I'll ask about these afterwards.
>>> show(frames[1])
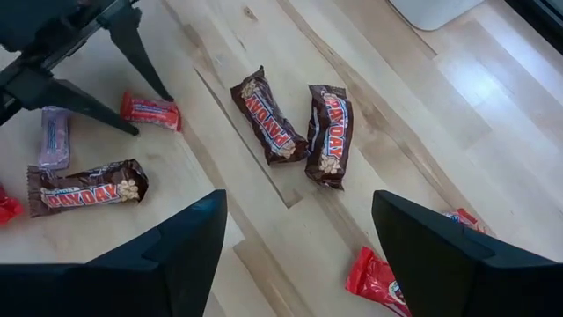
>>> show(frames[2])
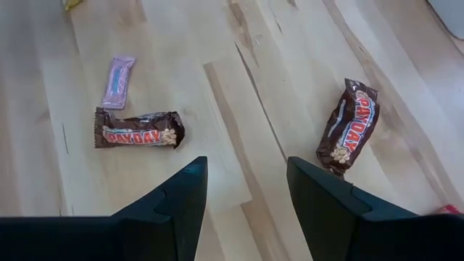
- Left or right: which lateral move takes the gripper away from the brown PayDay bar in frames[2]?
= left
